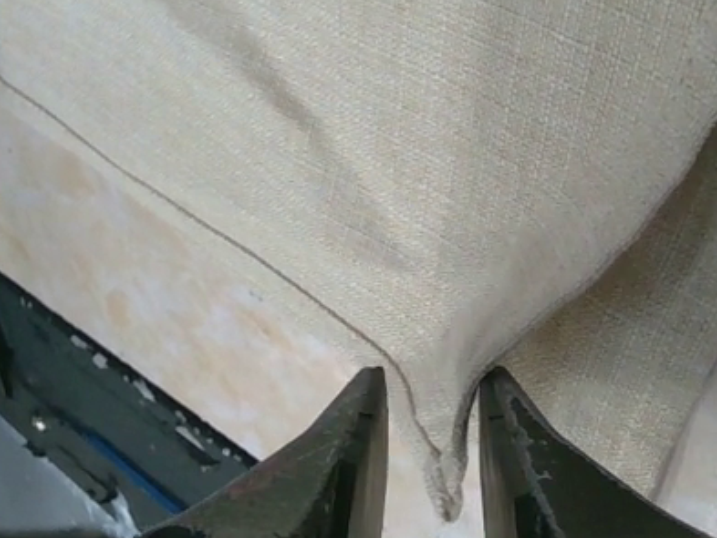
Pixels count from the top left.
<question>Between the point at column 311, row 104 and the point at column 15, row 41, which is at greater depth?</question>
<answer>point at column 15, row 41</answer>
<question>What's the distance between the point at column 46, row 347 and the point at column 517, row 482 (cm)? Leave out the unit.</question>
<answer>34.6</answer>
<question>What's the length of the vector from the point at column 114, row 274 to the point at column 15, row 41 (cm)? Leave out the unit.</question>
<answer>8.6</answer>
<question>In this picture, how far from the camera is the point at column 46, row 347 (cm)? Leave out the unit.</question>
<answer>39.4</answer>
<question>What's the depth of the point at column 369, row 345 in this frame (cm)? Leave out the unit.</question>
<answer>20.8</answer>
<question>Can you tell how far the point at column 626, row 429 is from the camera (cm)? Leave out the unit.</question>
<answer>15.7</answer>
